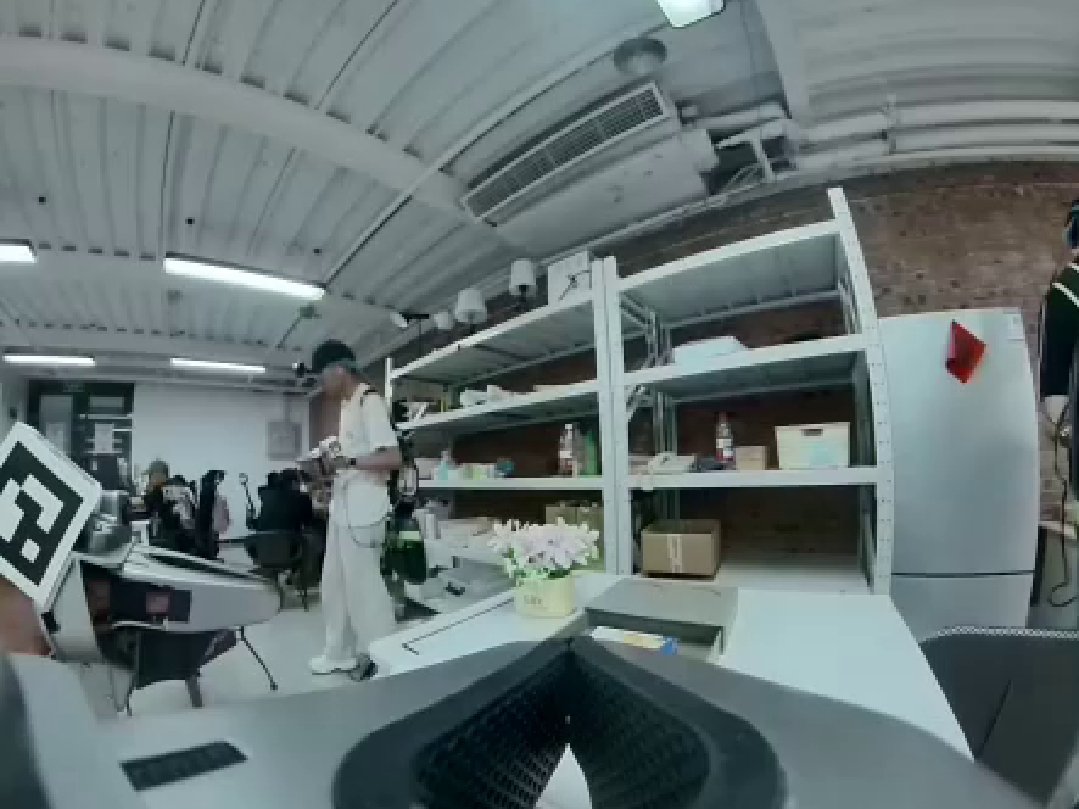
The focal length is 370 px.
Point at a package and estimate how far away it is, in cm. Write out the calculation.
Pixel: (680, 549)
Opposite edges: (641, 548), (719, 548)
Span in the image = 719 - 641 = 78 px
Real span ≈ 29.4 cm
Depth = focal length × real span / span in the image = 370 × 29.4 / 78 = 139.5 cm
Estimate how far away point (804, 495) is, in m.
1.585
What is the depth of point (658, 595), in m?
0.638
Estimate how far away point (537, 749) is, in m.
0.088
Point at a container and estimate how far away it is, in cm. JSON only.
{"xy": [822, 444], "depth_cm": 105.9}
